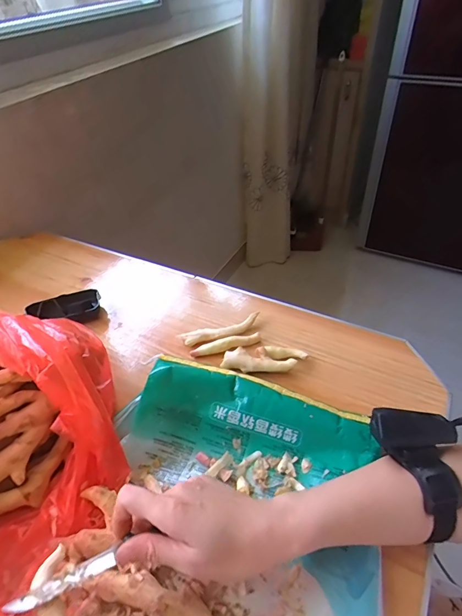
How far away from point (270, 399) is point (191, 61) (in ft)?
4.38

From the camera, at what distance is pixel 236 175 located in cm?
163.7

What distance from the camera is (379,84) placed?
150.6cm

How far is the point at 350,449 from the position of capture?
0.41 metres

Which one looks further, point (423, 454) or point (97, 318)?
point (97, 318)

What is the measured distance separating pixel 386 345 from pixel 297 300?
158.2 cm

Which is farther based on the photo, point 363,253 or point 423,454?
point 363,253

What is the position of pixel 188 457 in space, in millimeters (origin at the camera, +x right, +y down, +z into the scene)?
(-48, 167, 425)

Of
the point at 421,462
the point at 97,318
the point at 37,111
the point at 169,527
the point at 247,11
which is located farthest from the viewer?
the point at 247,11

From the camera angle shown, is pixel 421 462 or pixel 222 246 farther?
pixel 222 246

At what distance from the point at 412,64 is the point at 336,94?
0.957 feet

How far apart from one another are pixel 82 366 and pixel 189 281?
0.26 metres

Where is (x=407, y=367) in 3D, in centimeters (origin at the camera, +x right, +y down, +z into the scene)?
(23.2, 7.9, 50.0)

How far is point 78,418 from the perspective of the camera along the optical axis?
0.37m

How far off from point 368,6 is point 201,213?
101.4 cm

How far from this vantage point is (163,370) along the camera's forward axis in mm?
439

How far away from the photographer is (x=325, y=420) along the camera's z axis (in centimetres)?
42.2

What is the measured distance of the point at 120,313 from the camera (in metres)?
0.61

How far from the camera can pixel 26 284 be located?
2.196ft

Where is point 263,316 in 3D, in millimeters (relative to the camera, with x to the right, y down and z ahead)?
(48, 13, 571)

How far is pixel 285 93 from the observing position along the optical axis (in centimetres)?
141.3

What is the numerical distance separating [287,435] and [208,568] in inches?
6.57

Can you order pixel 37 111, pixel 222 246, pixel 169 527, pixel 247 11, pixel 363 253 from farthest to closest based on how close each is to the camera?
pixel 363 253 → pixel 222 246 → pixel 247 11 → pixel 37 111 → pixel 169 527
